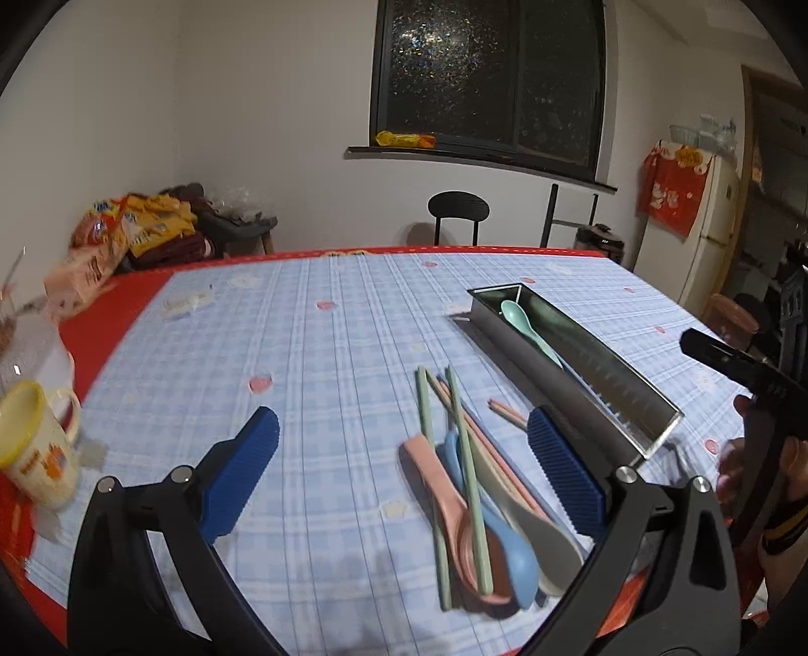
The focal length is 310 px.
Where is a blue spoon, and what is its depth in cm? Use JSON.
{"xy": [509, 545], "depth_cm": 14.0}
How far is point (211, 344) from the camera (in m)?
0.323
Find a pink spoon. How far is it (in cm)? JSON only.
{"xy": [444, 490], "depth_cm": 18.3}
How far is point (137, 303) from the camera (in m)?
0.388
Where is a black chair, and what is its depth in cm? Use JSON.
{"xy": [456, 207], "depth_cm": 115.8}
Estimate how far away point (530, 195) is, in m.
1.393
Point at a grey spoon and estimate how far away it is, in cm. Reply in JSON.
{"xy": [545, 540], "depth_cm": 15.0}
